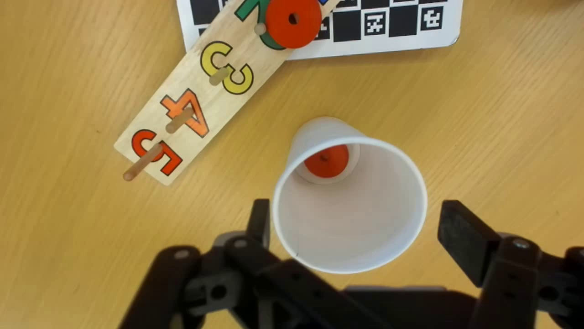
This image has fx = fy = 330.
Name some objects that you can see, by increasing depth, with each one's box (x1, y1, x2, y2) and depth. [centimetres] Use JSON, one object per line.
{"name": "red wooden disc", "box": [266, 0, 322, 48], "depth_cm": 22.3}
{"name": "wooden number peg board", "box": [115, 0, 292, 185], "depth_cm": 23.9}
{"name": "black and white checkerboard", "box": [177, 0, 462, 59], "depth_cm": 24.0}
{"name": "white plastic cup", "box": [272, 117, 428, 274], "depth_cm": 24.0}

